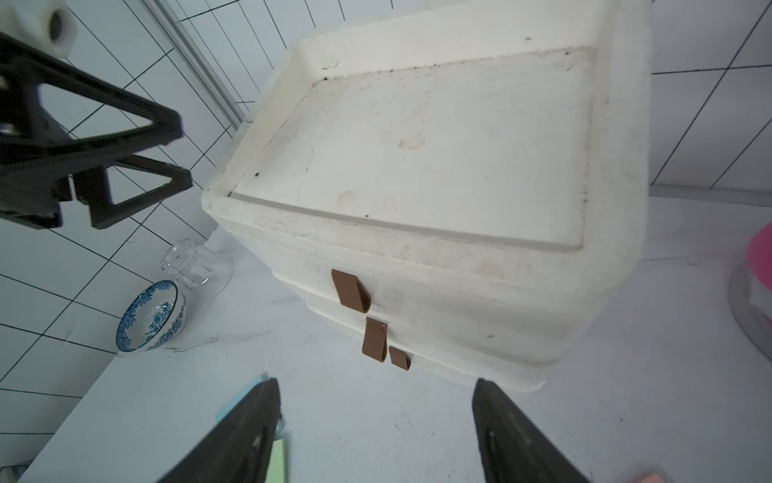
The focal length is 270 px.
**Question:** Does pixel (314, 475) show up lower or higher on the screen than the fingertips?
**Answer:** lower

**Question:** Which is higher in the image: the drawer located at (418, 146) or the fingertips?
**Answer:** the drawer located at (418, 146)

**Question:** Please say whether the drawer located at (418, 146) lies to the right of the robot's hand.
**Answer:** yes

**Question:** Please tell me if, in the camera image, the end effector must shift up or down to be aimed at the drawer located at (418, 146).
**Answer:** up

